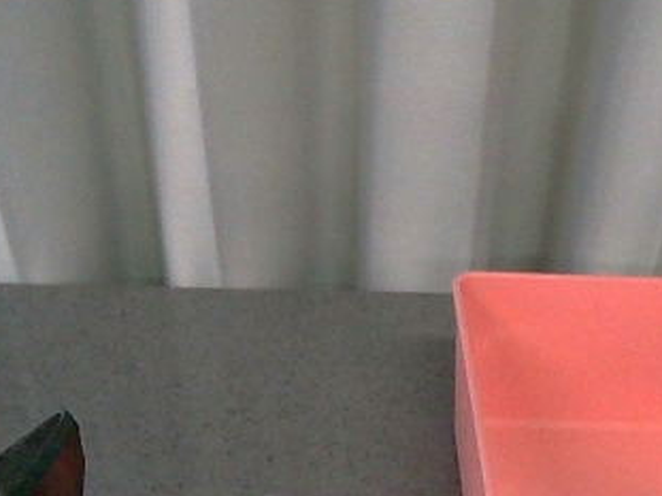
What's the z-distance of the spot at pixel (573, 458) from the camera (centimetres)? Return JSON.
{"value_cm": 50}

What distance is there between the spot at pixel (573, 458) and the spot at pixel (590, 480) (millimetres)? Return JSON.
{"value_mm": 19}

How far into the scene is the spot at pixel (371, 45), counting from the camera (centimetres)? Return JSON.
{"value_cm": 59}

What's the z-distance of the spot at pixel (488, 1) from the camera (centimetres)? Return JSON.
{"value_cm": 55}

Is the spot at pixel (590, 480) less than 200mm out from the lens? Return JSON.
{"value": false}

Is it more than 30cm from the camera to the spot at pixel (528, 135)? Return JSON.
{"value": true}

